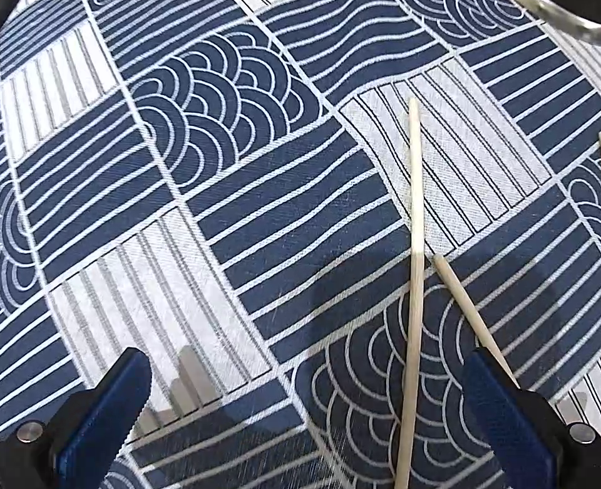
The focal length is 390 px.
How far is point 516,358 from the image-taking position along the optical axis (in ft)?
0.42

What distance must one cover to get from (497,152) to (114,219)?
16.5cm

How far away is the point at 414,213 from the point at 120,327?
12.2cm

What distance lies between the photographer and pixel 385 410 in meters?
0.13

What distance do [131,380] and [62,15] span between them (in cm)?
23.4

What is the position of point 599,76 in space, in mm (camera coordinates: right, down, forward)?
(172, -97, 157)

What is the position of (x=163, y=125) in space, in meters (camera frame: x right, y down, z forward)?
(-0.060, -0.052, 0.157)

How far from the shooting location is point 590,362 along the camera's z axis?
125 mm

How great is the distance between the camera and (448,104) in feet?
0.50

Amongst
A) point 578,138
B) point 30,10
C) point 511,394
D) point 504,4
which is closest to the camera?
point 511,394

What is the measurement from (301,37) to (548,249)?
0.15 meters

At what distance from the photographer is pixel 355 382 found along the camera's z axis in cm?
12.9

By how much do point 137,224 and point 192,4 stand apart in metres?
0.12

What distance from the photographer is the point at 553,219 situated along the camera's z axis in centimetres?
14.0

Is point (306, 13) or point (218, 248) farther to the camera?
point (306, 13)

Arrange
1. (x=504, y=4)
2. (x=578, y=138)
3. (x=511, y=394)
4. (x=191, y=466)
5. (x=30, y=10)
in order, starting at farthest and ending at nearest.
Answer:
(x=30, y=10), (x=504, y=4), (x=578, y=138), (x=191, y=466), (x=511, y=394)

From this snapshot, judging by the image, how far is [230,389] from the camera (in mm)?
131

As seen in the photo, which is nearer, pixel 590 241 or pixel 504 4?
pixel 590 241

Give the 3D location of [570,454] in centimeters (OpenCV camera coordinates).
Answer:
(5.6, 4.4, 5.7)

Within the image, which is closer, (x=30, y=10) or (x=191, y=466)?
(x=191, y=466)

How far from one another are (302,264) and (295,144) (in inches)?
1.92

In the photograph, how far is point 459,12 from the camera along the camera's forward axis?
163mm

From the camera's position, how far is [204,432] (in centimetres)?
12.8
